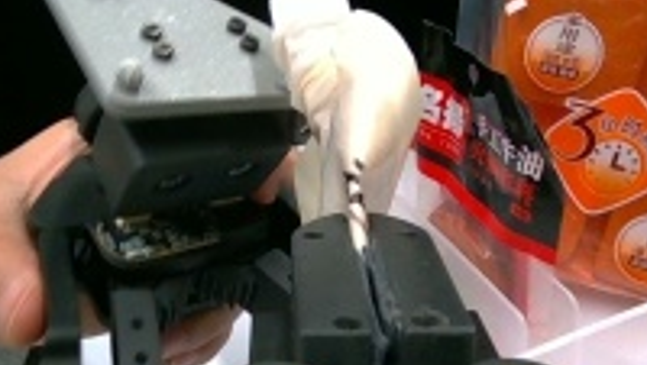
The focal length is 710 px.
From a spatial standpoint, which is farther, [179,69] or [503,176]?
[503,176]

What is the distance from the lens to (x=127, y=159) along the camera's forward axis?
167 millimetres

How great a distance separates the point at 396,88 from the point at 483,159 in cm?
17.5

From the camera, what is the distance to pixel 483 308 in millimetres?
304

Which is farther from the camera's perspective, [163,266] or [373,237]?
[163,266]

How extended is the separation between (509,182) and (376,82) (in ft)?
0.531

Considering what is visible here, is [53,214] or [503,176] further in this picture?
[503,176]

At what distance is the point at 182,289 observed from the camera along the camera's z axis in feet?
0.634

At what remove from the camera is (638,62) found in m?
0.329

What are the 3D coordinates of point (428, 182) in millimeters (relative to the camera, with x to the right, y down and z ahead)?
(50, 0, 338)

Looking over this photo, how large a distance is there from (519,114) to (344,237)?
16.3cm

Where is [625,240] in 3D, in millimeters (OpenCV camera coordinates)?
(147, 29, 345)

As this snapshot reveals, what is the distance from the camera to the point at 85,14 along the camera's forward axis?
0.546ft

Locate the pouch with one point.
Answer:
[350, 79]

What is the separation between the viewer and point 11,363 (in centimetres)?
138.6

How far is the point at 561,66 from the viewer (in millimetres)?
341

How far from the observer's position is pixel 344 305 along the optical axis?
0.085 meters
